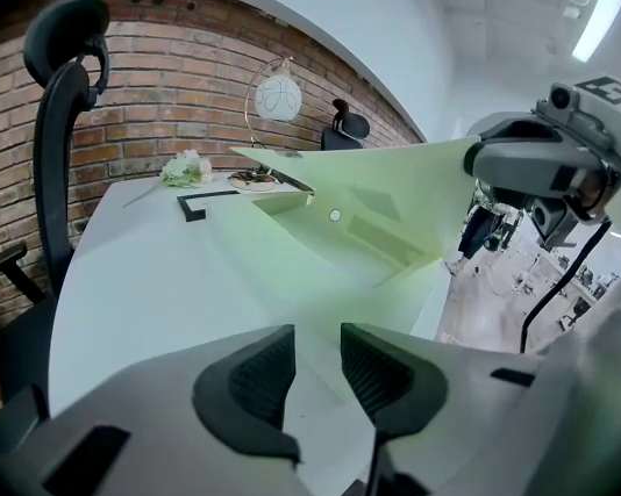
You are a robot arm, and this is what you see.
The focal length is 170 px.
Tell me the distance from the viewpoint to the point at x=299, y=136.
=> 82.0 centimetres or so.
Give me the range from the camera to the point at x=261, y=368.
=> Its depth is about 7.7 centimetres.
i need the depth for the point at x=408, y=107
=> The depth is 108.9 centimetres.
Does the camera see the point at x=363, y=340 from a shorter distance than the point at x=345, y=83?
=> Yes.
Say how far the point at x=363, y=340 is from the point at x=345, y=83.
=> Close to 124.5 centimetres.
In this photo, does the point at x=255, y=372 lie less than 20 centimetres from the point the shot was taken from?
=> Yes.
